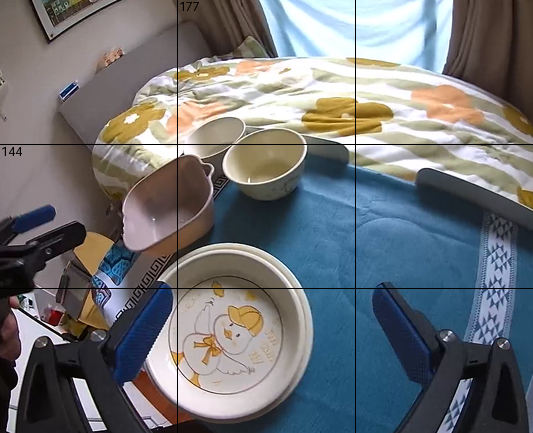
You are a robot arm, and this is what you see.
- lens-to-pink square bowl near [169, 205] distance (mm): 382
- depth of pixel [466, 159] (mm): 489
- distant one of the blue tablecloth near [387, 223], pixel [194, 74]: pixel [194, 74]
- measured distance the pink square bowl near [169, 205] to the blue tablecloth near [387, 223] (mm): 336
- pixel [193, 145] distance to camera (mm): 406
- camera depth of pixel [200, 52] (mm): 1328
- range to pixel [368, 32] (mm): 960
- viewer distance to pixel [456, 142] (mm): 518
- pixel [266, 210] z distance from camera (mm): 331
